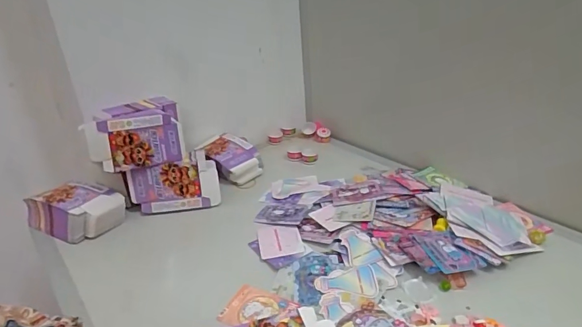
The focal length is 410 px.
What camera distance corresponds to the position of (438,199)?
67.7cm

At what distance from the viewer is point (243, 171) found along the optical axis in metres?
0.795

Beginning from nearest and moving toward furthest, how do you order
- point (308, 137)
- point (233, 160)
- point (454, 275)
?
point (454, 275) → point (233, 160) → point (308, 137)

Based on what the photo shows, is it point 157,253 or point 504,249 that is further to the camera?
point 157,253

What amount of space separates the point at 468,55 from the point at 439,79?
69 mm

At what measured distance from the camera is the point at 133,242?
718 mm

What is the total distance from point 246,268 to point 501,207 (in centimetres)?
44.2

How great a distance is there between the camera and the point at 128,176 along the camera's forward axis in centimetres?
70.2

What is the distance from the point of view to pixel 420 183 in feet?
2.422

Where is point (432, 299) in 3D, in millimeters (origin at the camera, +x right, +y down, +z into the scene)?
(174, 168, 495)

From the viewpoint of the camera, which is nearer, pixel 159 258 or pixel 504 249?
pixel 504 249

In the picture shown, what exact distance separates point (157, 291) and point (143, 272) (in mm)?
42

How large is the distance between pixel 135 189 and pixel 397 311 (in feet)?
1.564

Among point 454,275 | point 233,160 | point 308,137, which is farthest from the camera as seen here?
point 308,137

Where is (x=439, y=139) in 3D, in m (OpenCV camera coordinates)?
(0.277, -0.044, 0.744)

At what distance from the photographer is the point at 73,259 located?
69.6 cm

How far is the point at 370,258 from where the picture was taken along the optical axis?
0.563 m

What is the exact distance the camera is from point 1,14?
762 millimetres

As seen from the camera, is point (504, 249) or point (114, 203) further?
point (114, 203)

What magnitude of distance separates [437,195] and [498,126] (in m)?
0.152

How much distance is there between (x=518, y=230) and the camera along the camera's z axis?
60.2 centimetres

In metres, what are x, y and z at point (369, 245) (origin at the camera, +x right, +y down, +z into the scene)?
(0.115, 0.119, 0.586)

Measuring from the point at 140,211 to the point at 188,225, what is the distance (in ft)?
0.294
